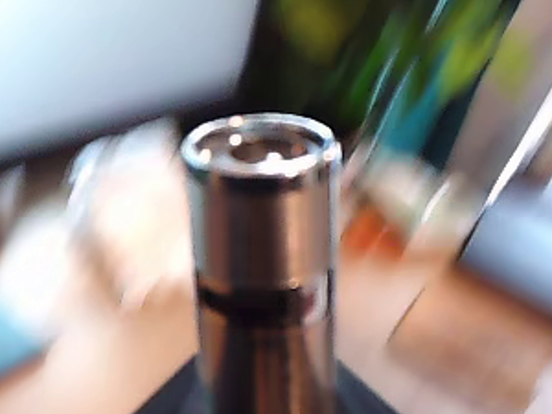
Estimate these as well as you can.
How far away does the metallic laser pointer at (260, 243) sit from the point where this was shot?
About 8.1cm.
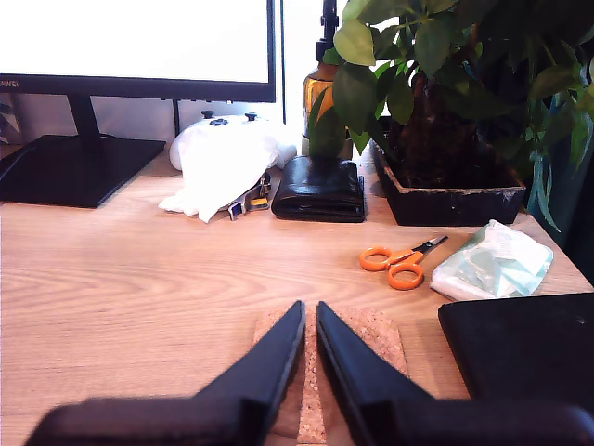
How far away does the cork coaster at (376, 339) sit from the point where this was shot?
About 29.0cm.
